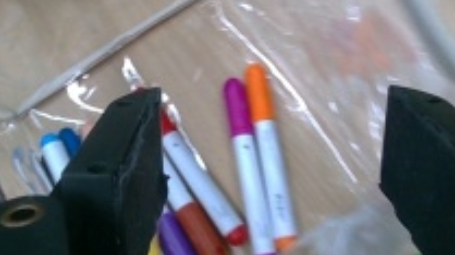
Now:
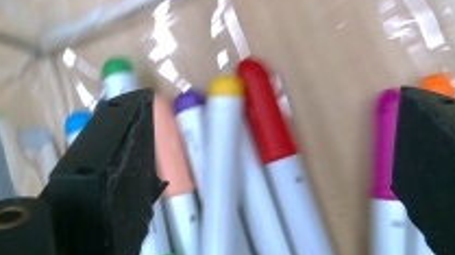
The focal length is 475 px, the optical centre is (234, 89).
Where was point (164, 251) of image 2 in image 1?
hidden
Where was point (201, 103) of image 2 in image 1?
hidden
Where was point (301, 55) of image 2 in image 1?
[177, 77]
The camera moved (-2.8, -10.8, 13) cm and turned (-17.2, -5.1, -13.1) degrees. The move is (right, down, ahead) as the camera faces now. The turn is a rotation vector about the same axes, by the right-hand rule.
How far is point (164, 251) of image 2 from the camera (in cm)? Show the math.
Match in image 1: hidden, so can't triangulate
Estimated depth: about 20.2 cm
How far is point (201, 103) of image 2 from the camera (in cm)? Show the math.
Match in image 1: hidden, so can't triangulate
Estimated depth: about 21.8 cm
